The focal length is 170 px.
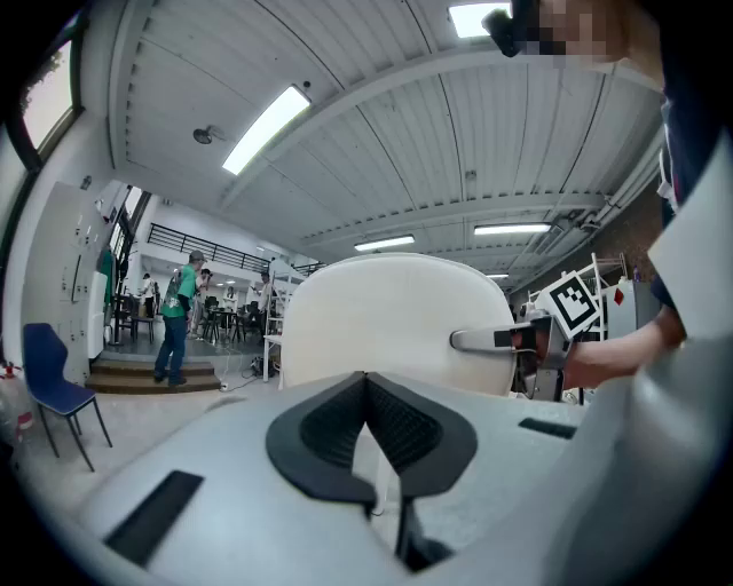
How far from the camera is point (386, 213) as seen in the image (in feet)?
8.970

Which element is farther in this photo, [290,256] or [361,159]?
[290,256]

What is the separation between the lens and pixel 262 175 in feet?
6.049

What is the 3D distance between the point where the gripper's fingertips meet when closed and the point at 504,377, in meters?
0.188

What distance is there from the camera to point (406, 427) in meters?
0.069

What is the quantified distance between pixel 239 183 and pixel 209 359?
2.689 metres

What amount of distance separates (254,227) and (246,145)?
2.086 m

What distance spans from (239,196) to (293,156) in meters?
1.316

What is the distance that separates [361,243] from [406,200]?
1216 mm

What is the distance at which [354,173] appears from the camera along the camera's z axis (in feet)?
6.236

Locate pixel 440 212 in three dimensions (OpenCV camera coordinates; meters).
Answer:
(1.148, -1.161, 2.384)

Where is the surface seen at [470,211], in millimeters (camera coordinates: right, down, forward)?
(1539, -1132, 2177)

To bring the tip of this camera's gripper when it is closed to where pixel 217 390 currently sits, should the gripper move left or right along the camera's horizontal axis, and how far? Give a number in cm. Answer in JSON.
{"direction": "left", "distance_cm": 196.5}

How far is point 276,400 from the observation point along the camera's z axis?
6.7 cm

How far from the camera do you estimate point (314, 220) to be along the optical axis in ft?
9.908

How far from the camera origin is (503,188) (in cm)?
177.2

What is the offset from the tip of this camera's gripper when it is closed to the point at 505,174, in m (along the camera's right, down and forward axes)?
(1.723, -1.458, 1.431)

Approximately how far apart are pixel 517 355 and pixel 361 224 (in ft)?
10.356

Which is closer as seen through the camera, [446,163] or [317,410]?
[317,410]

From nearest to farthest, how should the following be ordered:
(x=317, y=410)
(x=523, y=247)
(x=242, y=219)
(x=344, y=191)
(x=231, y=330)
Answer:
(x=317, y=410)
(x=344, y=191)
(x=242, y=219)
(x=523, y=247)
(x=231, y=330)

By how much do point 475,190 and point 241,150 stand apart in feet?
9.083

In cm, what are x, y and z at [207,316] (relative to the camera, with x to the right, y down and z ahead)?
(-368.4, 66.2, 321.2)

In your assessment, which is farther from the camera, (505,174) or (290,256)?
(290,256)

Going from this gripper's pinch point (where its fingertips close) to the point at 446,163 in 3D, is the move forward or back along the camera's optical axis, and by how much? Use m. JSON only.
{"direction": "forward", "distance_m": 1.494}

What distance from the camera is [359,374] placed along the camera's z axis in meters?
0.100

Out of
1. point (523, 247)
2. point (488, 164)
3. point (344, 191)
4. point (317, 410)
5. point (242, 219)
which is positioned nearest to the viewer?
point (317, 410)

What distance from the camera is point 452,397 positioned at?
0.067 m
